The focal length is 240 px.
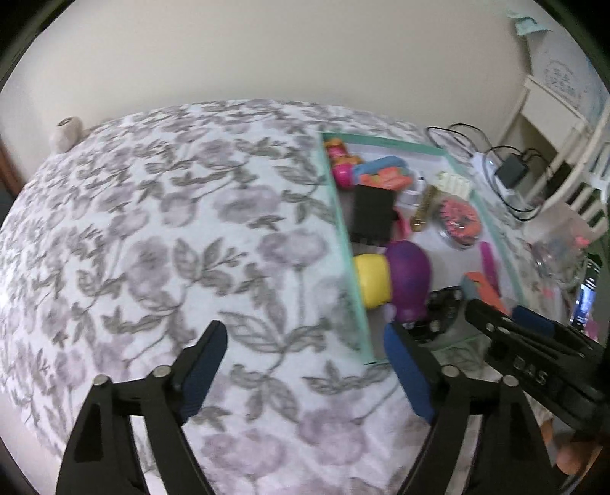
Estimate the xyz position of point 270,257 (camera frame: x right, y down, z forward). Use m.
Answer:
(-0.032, -0.005, 0.228)

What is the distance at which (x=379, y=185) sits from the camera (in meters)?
0.238

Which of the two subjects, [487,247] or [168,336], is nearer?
[168,336]

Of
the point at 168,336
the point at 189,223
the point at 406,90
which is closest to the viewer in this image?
the point at 168,336

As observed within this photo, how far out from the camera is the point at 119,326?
175mm

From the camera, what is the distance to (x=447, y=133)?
16.62 inches

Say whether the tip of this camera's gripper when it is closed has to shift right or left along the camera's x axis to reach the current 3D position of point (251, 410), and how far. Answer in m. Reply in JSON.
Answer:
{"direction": "left", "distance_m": 0.043}

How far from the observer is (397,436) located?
0.151m

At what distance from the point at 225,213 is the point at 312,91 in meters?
0.372

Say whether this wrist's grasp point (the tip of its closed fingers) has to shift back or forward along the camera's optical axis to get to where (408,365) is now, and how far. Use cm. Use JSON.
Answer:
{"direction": "back", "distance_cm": 5.0}

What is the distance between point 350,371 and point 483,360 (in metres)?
0.161

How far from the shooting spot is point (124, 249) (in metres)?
0.216

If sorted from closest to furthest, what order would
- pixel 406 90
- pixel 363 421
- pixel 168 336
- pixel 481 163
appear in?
pixel 363 421 → pixel 168 336 → pixel 481 163 → pixel 406 90

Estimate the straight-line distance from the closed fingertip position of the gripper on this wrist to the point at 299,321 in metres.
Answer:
0.072

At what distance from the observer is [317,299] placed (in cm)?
21.1

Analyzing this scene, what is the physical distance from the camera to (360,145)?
1.030 feet

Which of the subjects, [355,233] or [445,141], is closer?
[355,233]

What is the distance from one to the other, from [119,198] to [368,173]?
33.7 centimetres

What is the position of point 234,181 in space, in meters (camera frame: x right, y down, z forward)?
(-0.088, -0.102, 0.275)

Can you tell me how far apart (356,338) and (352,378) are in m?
0.036

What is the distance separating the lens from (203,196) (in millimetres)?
260

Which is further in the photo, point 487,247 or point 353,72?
point 353,72

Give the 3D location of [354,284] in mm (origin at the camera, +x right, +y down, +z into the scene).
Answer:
(42, 18, 189)

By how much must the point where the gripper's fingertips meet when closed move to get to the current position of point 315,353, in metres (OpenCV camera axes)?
(0.010, 0.043, 0.057)

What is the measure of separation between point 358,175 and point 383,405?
225mm

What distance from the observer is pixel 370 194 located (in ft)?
0.691

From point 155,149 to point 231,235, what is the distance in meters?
0.254
